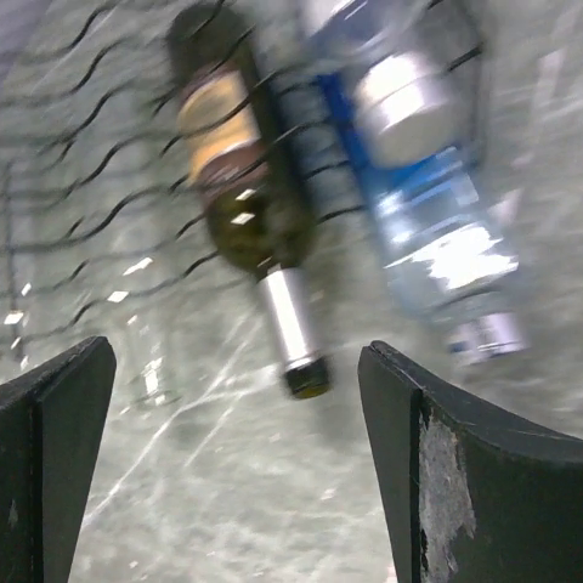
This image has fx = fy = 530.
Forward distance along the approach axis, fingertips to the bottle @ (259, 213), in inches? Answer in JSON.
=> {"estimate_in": 6.2}
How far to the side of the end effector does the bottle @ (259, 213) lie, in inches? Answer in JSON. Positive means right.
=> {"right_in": 0.3}
